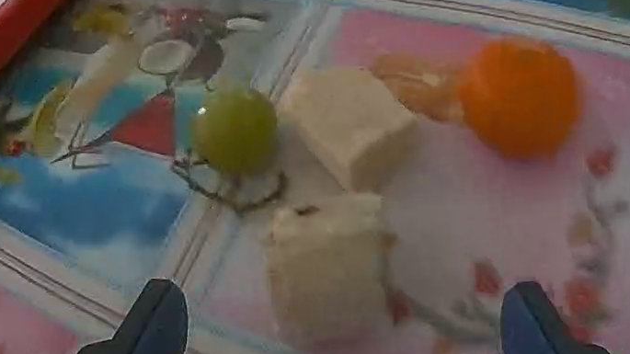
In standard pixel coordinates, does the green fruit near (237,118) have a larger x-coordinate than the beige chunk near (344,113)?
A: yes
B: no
B
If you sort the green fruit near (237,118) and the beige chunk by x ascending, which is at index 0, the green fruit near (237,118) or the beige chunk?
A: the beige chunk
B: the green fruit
B
